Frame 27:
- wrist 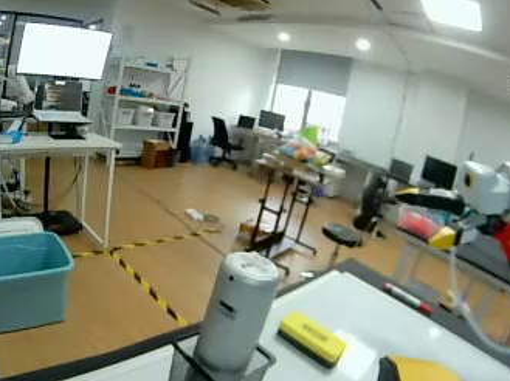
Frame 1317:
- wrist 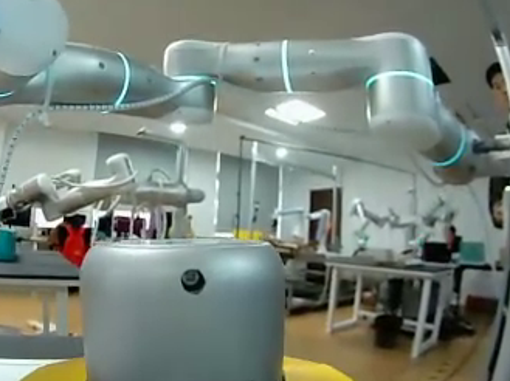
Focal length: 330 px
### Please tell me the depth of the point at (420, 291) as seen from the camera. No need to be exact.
Around 3.1 meters.

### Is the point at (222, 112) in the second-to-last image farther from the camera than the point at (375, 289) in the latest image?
Yep.

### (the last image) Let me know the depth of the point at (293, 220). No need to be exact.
Around 5.3 meters.

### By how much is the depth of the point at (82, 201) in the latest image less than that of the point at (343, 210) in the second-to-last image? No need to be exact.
3.6 meters.

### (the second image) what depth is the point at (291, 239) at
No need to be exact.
Around 5.0 meters.

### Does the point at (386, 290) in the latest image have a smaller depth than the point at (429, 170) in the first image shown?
Yep.

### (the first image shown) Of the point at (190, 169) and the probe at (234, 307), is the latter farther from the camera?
Nope.

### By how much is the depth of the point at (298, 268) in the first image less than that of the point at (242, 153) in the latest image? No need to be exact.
2.3 meters.

